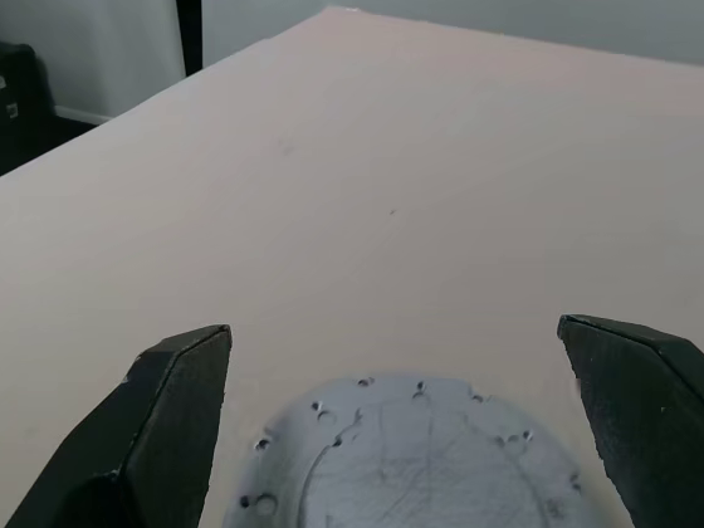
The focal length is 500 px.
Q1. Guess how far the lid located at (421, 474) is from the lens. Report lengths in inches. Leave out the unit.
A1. 5.0

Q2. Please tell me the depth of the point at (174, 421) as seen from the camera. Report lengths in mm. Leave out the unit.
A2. 69

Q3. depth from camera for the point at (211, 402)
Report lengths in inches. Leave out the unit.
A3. 3.5

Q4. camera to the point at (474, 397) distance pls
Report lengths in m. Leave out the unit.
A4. 0.151

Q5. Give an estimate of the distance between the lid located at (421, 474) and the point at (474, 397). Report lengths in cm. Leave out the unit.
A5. 3.3

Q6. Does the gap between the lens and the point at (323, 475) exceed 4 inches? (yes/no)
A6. yes

